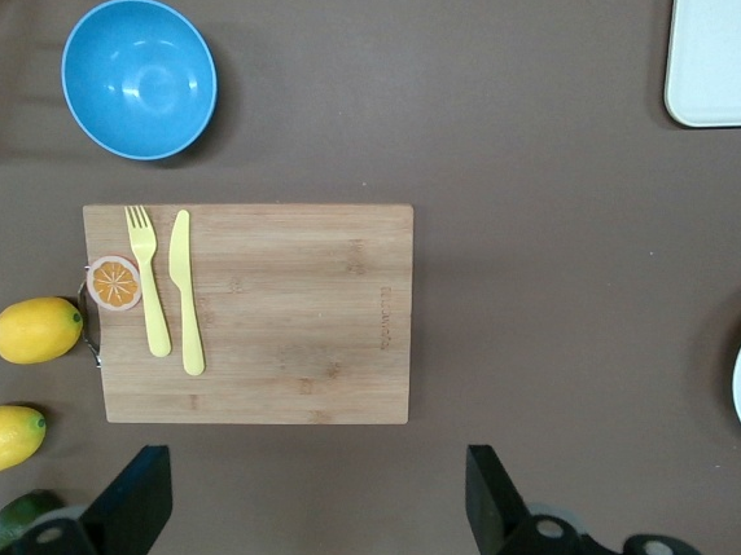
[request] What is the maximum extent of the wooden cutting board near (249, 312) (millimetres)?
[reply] 345 mm
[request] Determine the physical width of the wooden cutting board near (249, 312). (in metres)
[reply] 0.236 m
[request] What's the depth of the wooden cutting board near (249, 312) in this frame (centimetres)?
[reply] 51.8 cm
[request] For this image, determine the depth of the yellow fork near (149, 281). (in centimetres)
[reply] 50.5 cm
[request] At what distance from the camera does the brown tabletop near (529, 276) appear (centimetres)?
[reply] 52.4 cm
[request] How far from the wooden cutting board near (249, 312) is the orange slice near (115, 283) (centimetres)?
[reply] 13.8 cm
